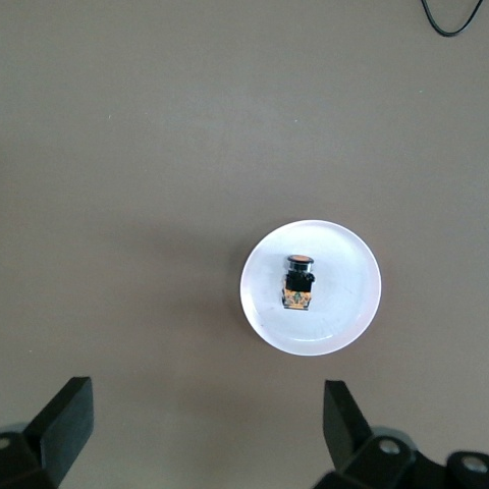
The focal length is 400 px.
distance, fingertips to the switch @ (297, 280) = 35 centimetres
